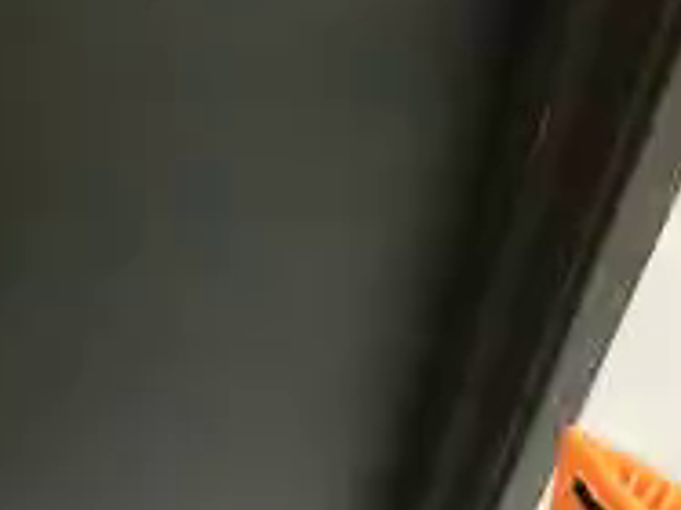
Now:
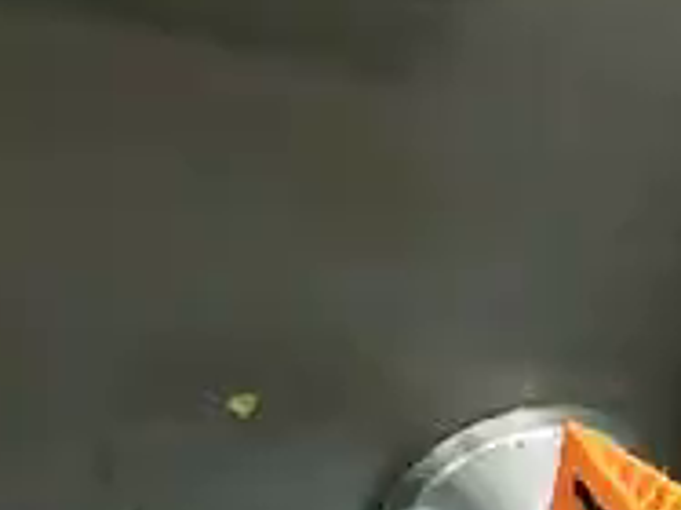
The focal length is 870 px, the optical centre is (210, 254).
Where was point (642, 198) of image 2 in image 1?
out of view
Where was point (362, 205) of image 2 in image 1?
out of view
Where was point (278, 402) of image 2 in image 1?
out of view
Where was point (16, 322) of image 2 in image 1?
out of view
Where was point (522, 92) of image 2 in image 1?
out of view
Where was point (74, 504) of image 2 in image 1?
out of view
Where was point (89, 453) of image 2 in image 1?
out of view
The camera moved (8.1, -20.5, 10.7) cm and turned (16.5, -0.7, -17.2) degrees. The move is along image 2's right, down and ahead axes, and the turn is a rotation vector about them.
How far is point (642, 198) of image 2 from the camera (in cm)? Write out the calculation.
Same point in image 1: out of view, so can't triangulate
Depth: about 21.1 cm
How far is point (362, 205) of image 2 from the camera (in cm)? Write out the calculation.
Same point in image 1: out of view, so can't triangulate
Depth: about 20.1 cm
